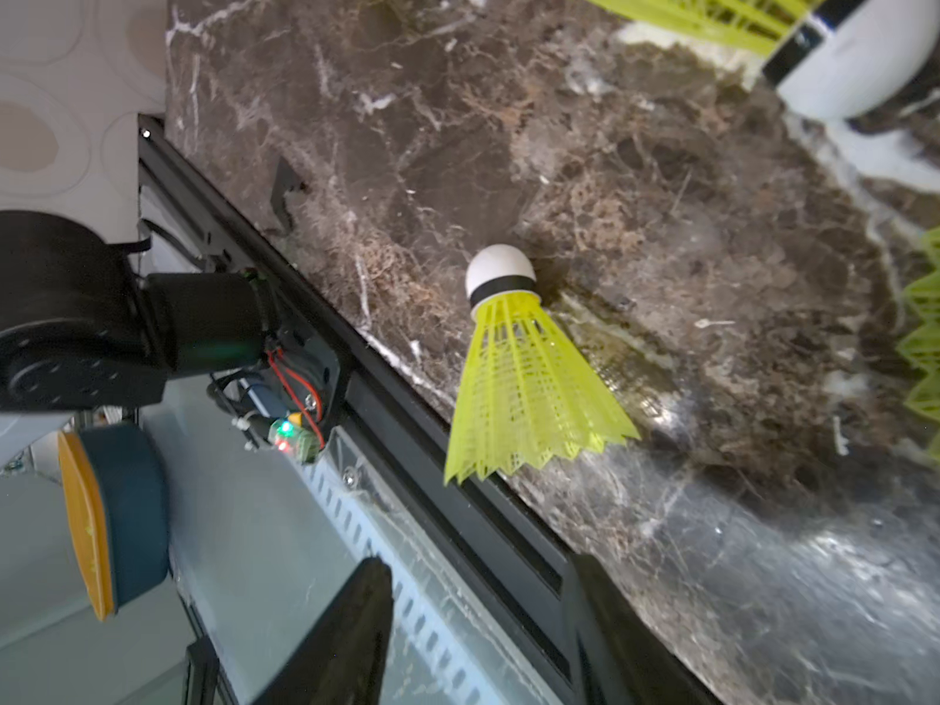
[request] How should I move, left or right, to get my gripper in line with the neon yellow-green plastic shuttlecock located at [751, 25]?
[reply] right
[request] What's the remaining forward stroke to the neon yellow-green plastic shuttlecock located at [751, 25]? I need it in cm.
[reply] 6.8 centimetres
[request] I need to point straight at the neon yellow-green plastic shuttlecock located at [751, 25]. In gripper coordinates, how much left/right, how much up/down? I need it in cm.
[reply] 7.2 centimetres to the right, 11.3 centimetres up
